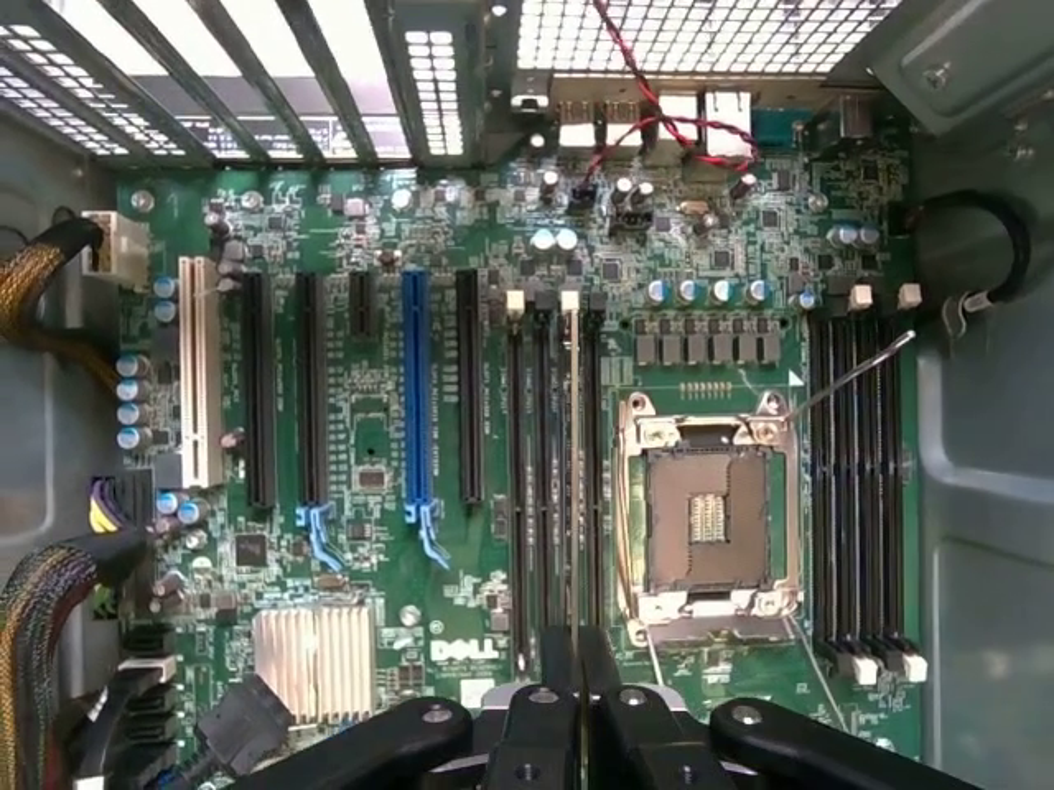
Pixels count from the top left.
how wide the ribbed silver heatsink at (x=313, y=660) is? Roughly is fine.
approx. 5 cm
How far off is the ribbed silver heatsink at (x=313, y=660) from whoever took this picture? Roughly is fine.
approx. 25 cm
